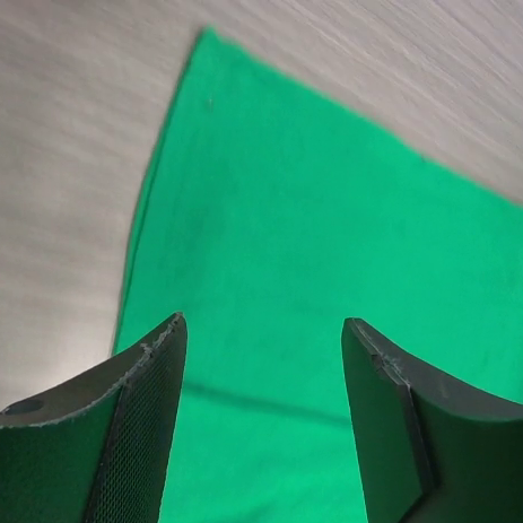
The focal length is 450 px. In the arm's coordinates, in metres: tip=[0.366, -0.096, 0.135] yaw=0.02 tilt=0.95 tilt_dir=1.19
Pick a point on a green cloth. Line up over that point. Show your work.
Green cloth: at (290, 219)
Where the gripper would land: (169, 300)
Offset right in the picture ≈ 0.079 m
Offset up in the picture ≈ 0.049 m
Picture right, in the arm's axes = (cos(yaw), sin(yaw)) = (cos(0.02), sin(0.02)) = (1.000, 0.020)
Picture up, in the arm's axes = (-sin(yaw), cos(yaw)) = (-0.020, 1.000)
Move = offset right × picture right + offset up × picture up = 0.079 × (1.000, 0.020) + 0.049 × (-0.020, 1.000) = (0.078, 0.051) m
Target = tip + move = (0.366, -0.096) + (0.078, 0.051) = (0.444, -0.045) m
Length of the move = √(0.078² + 0.051²) = 0.093 m
Already lined up (within 0.02 m)? 0.093 ≥ 0.02, so no
